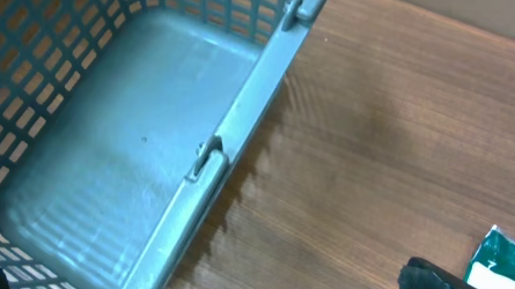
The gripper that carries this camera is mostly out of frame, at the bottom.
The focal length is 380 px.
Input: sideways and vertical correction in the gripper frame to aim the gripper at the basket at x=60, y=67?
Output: 0.174 m left; 0.038 m down
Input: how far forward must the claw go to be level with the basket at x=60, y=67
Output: 0.377 m
